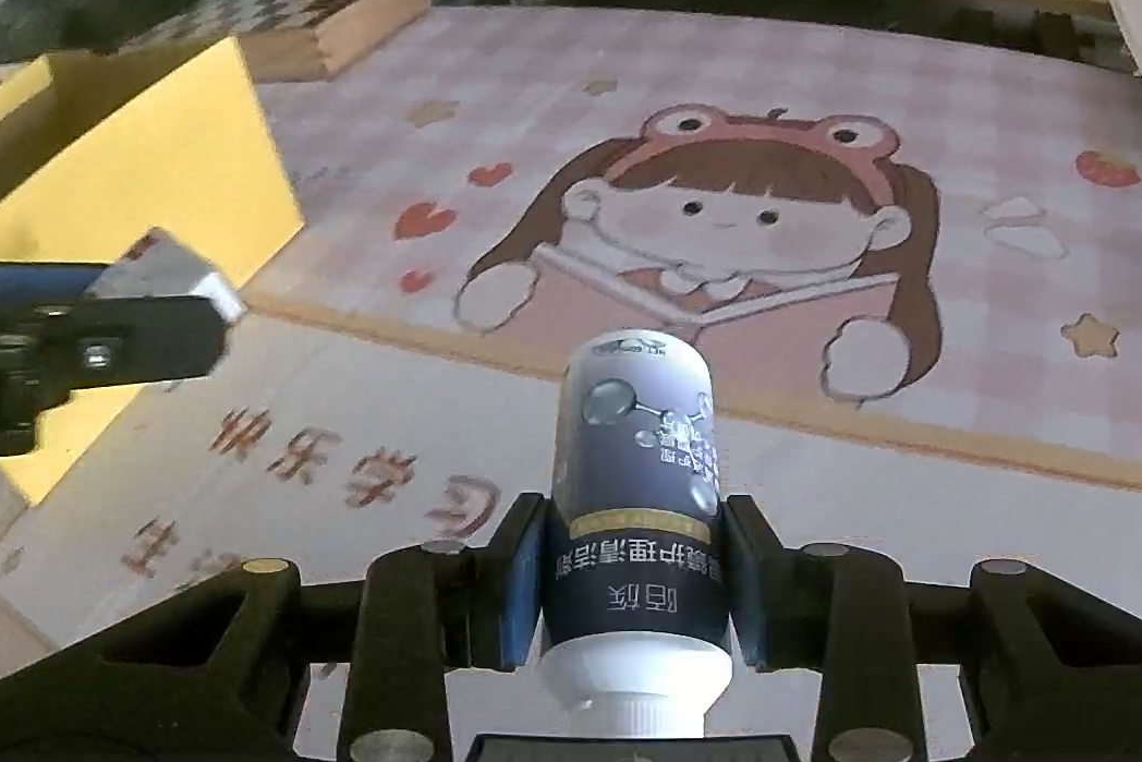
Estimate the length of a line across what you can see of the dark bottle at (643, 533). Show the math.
Physical span ~ 2.6 cm
Edges: (546, 539), (719, 529)
Apparent span = sqrt((719 - 546)**2 + (539 - 529)**2) = 173 px
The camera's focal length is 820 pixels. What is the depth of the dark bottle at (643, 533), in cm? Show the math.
Distance from the camera = focal length * physical span / apparent span = 820 * 2.6 / 173 = 12.3 cm
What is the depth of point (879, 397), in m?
0.280
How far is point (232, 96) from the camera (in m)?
0.348
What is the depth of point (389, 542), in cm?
26.0
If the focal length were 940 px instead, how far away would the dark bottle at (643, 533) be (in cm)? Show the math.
Distance from the camera = focal length * physical span / apparent span = 940 * 2.6 / 173 = 14.1 cm
